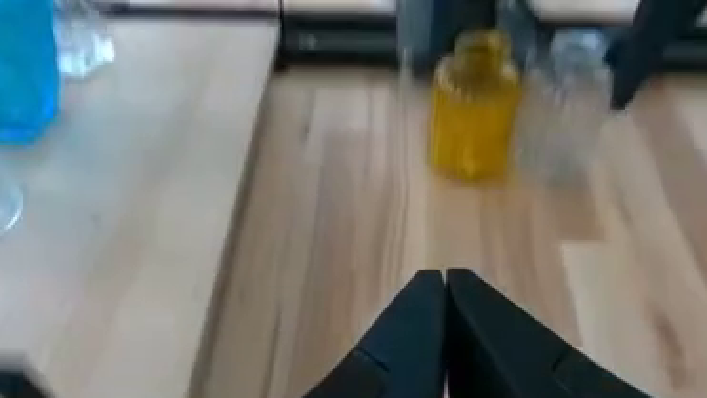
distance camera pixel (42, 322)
316mm
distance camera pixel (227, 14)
568mm
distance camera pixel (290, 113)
509mm
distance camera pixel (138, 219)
367mm
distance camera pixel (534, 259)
395mm
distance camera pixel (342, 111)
510mm
